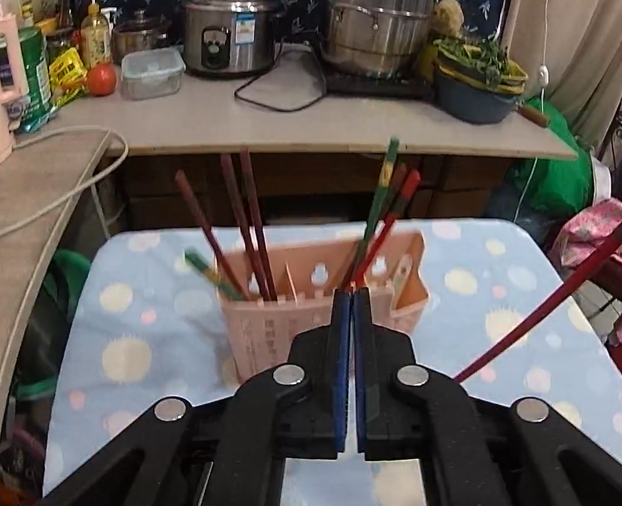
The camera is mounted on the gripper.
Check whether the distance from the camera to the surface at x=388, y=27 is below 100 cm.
Yes

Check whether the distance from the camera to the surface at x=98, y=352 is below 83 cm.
Yes

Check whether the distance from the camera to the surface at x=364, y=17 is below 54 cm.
No

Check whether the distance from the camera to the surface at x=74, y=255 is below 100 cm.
Yes

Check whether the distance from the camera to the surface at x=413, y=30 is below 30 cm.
No

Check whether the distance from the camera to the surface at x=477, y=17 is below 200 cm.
Yes

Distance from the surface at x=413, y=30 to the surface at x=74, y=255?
89.3 cm

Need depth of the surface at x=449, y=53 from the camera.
74.1 cm

